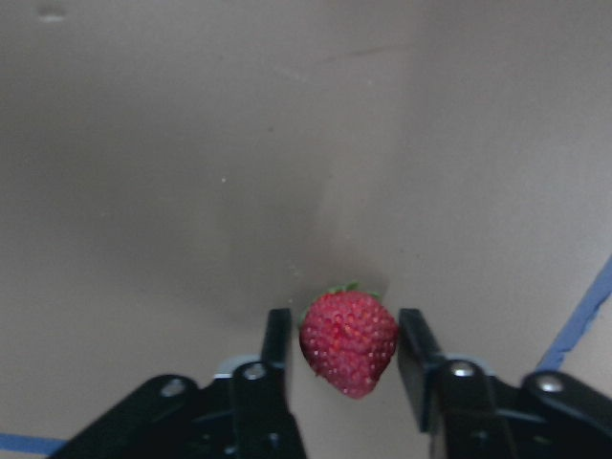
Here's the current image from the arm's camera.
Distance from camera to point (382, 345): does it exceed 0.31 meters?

No

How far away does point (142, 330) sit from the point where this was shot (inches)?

6.1 inches.

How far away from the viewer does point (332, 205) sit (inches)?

Roughly 5.4 inches from the viewpoint.

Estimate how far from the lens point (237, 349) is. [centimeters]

It's roughly 16.2 centimeters from the lens.

